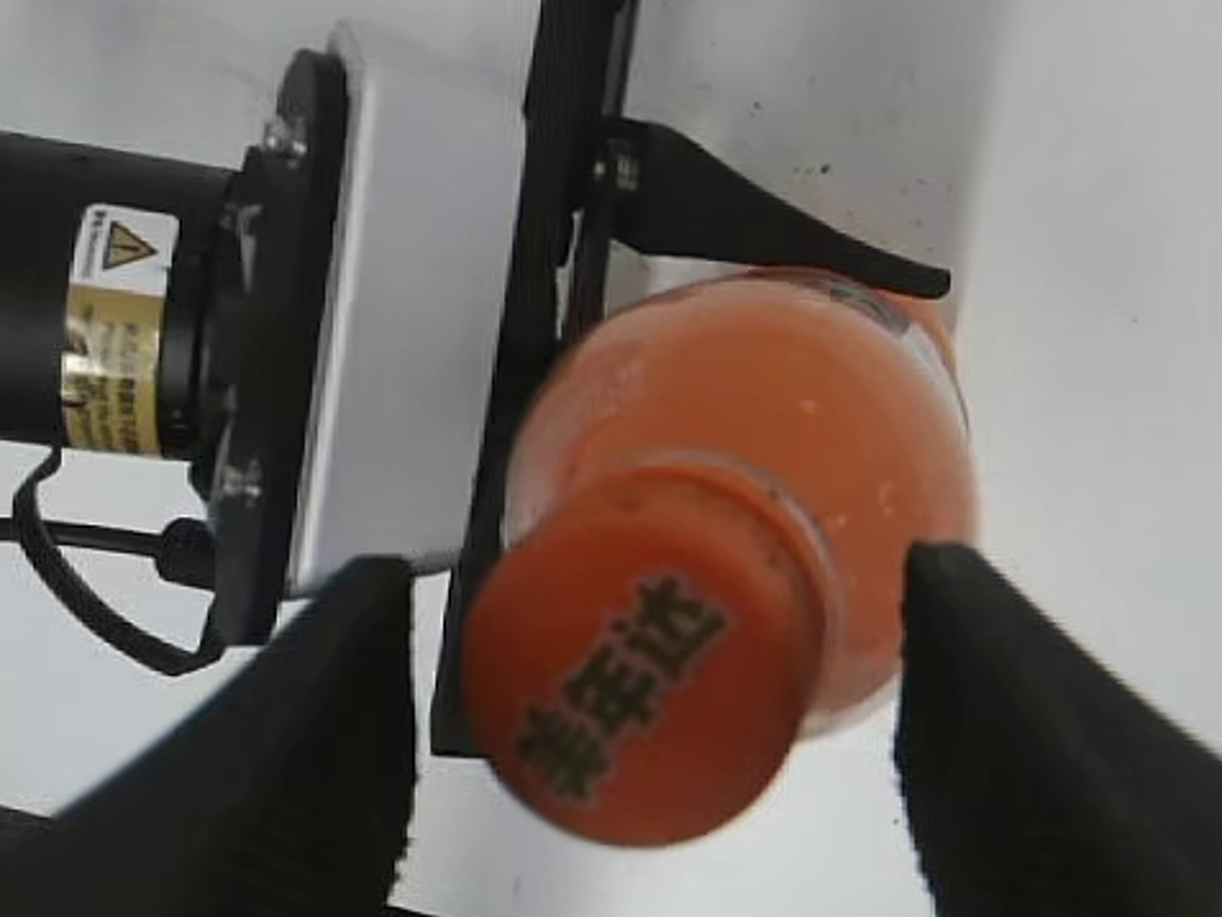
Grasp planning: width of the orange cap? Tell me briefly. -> Maybe 0.033m.
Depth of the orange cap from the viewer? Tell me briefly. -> Looks like 0.102m.
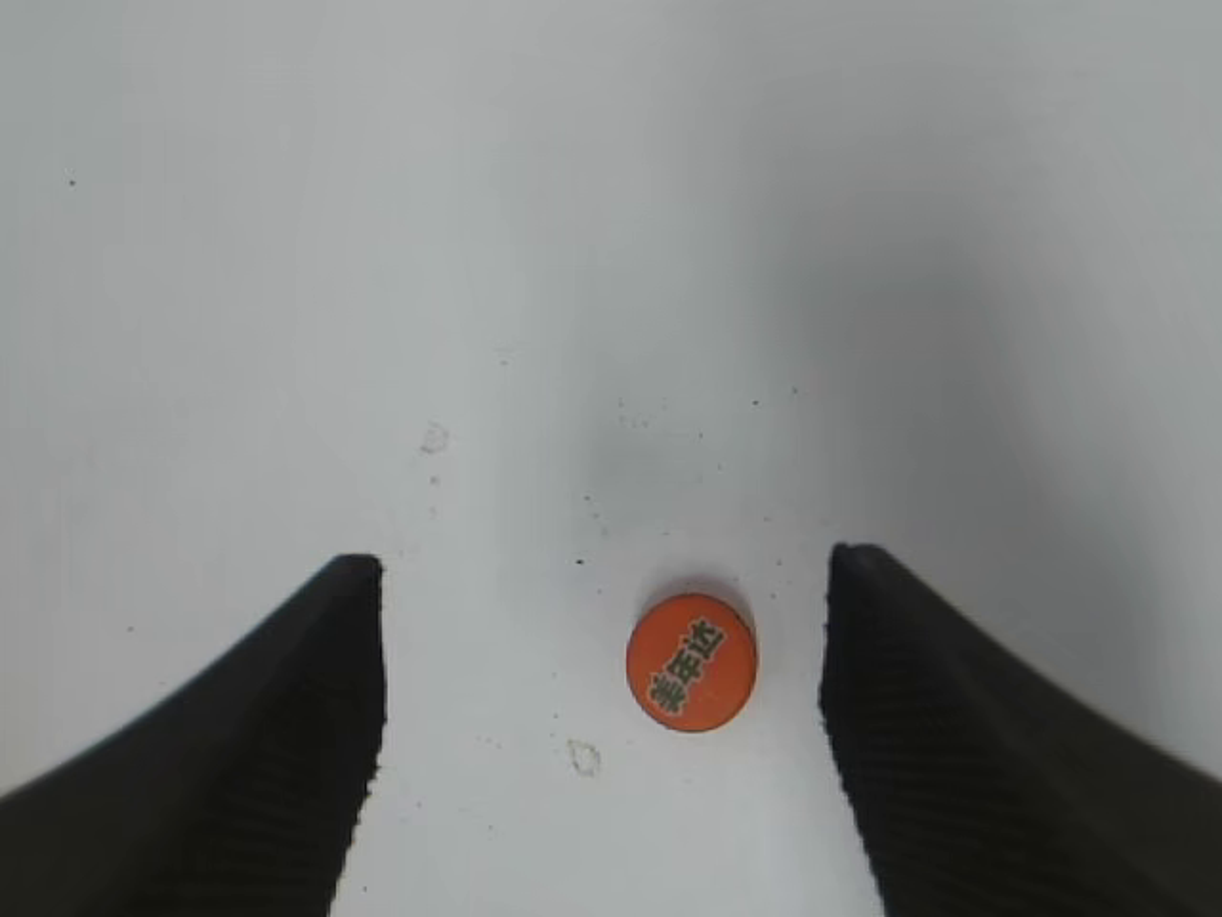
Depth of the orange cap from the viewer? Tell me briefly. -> Looks like 0.198m.
